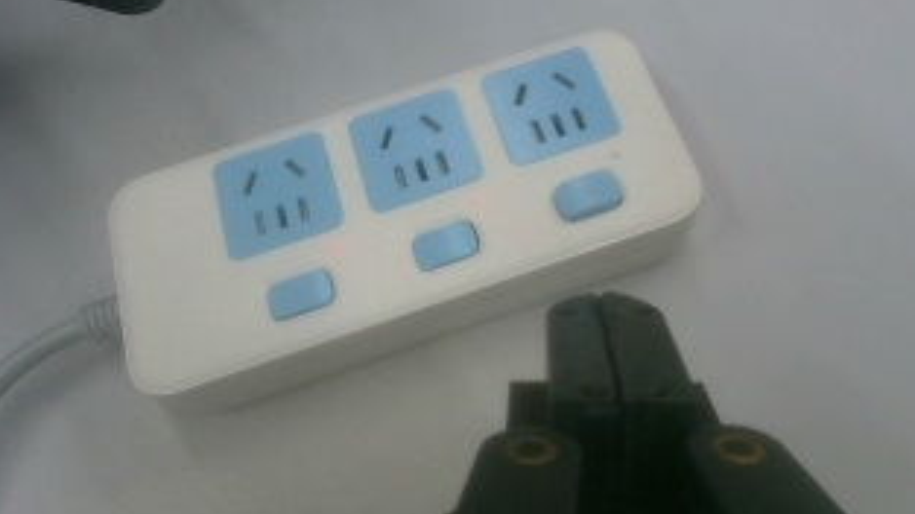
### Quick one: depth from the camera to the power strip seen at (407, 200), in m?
About 0.180 m.

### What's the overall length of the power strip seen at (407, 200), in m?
I'd guess 0.162 m.

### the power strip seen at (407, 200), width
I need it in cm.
That'd be about 7.3 cm.

